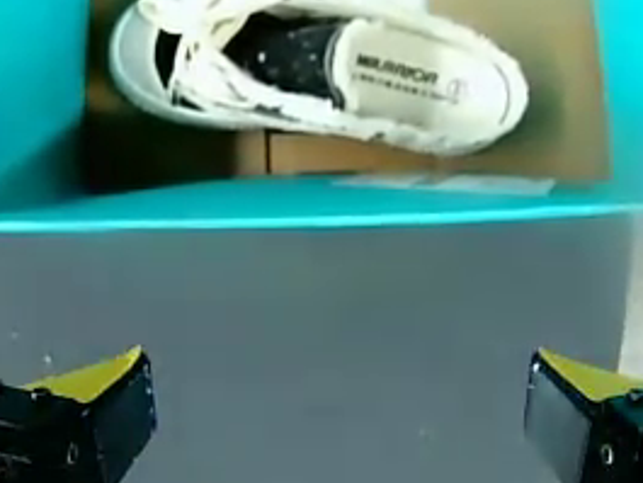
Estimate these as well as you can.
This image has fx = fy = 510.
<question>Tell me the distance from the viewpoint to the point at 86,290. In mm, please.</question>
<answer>About 362 mm from the camera.</answer>
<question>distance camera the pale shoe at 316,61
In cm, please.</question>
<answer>It's about 24.7 cm away.</answer>
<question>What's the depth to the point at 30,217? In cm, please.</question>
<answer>Roughly 21.2 cm from the viewpoint.</answer>
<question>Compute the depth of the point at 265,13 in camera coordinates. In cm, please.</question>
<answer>The camera is 26.9 cm from the point at 265,13.</answer>
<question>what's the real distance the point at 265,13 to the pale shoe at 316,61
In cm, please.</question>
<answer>About 5.3 cm.</answer>
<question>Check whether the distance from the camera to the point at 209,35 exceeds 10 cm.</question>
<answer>yes</answer>
